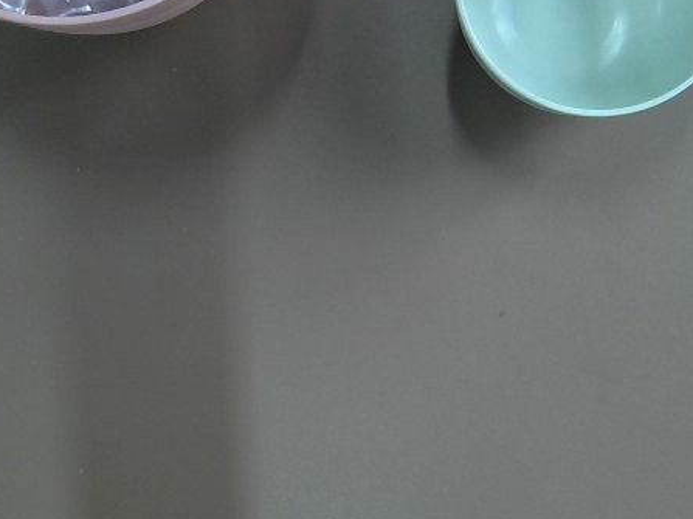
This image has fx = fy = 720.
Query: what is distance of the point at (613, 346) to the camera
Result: 39.0 centimeters.
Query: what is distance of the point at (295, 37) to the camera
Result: 38.8 centimeters.
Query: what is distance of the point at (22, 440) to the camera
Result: 38.9 centimeters.
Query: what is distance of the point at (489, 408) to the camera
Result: 39.0 centimeters.
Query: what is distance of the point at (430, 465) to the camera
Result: 39.0 centimeters.
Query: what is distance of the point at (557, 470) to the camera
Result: 39.0 centimeters.
